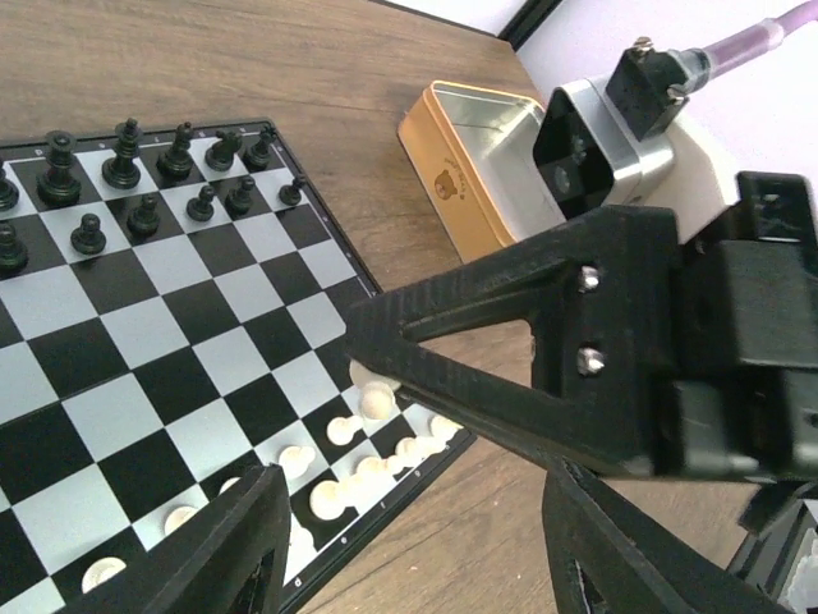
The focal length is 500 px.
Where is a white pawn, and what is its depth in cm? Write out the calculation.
Position in the image: (376, 395)
Endpoints: (377, 380), (377, 420)
Size in the image = 420 − 380 = 40 px
Physical size ≈ 1.1 cm
Distance = focal length × physical size / size in the image = 500 × 1.1 / 40 = 13.8 cm
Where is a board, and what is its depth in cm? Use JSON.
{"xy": [169, 358], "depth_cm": 25.8}
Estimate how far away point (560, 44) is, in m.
0.75
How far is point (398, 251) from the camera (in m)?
0.41
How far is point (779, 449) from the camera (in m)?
0.09
